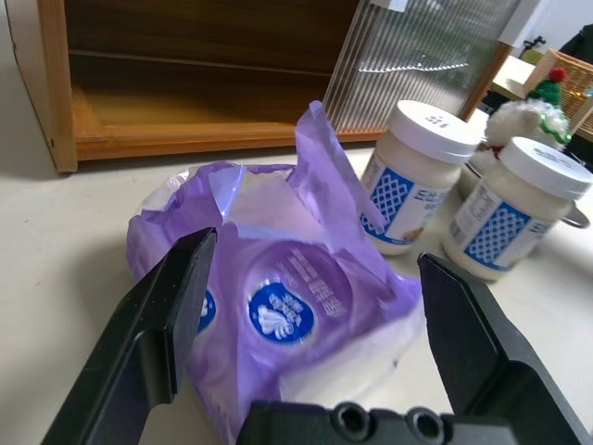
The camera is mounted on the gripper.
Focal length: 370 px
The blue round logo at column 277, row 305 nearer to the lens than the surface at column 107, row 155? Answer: yes
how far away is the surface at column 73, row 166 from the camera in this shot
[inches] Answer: Around 9.4 in.
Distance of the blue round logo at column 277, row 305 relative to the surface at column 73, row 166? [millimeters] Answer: The distance is about 181 mm.
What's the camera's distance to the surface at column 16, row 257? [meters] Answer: The depth is 0.186 m.
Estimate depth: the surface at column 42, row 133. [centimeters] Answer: Somewhere near 27.1 cm.
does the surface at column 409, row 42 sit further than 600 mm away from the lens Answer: no
